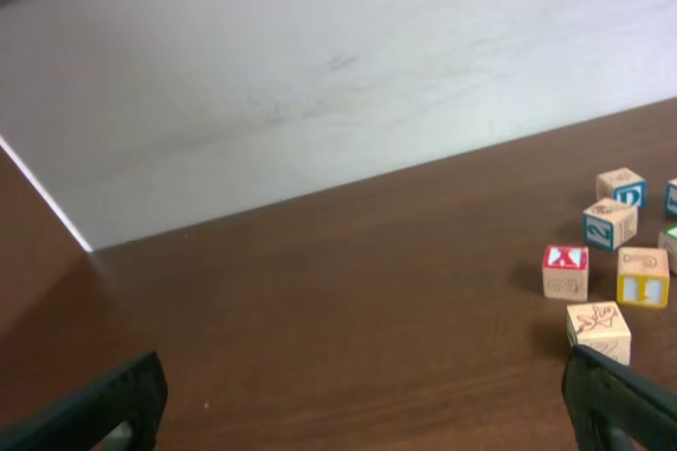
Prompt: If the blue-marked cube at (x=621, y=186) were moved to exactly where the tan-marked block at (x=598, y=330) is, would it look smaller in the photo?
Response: no

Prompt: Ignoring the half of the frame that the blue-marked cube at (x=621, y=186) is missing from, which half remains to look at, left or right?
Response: right

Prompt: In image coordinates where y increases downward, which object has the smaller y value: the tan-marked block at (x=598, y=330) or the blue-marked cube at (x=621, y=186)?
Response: the blue-marked cube

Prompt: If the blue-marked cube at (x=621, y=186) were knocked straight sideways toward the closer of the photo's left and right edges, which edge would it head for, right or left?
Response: right

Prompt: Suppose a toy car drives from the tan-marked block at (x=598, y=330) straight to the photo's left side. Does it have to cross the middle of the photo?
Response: yes

